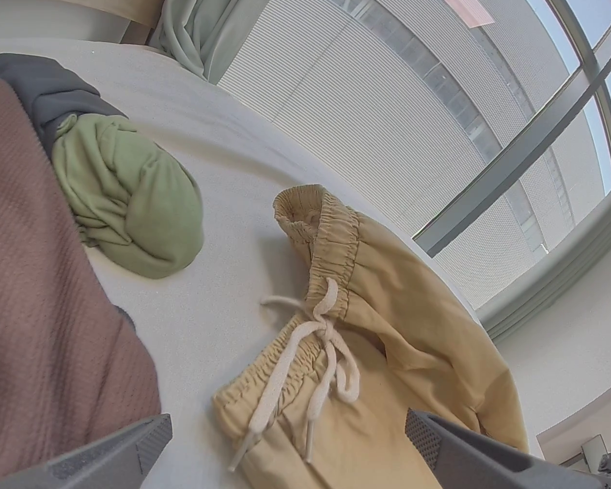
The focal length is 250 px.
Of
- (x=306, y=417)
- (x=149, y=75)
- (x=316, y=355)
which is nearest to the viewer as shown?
(x=306, y=417)

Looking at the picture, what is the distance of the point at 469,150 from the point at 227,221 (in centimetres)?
136.8

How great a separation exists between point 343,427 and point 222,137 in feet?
1.332

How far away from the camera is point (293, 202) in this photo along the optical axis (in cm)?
24.1

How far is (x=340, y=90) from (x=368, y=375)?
113.7 cm

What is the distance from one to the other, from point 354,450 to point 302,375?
0.199ft

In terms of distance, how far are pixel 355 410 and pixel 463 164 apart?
1.420m

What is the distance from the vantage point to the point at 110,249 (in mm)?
117

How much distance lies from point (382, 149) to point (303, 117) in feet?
1.283

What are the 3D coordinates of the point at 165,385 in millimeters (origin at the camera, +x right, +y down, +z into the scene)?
(-64, 62, 91)

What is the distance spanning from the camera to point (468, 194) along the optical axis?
1.255 metres

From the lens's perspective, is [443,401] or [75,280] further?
[443,401]

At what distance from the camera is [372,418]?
0.493 feet

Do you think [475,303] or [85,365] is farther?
[475,303]

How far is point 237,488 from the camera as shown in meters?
0.074

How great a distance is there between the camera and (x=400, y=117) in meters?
1.084

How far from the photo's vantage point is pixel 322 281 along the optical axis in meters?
0.169

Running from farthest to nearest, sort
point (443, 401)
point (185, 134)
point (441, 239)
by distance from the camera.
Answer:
point (441, 239) > point (185, 134) > point (443, 401)

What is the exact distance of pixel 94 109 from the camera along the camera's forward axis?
0.133 meters

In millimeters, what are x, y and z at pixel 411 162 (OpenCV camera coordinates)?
(523, -417, 1201)

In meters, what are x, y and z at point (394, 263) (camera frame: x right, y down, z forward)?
(0.063, 0.012, 0.173)

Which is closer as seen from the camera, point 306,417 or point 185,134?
point 306,417

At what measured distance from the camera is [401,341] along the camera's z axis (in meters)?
0.165
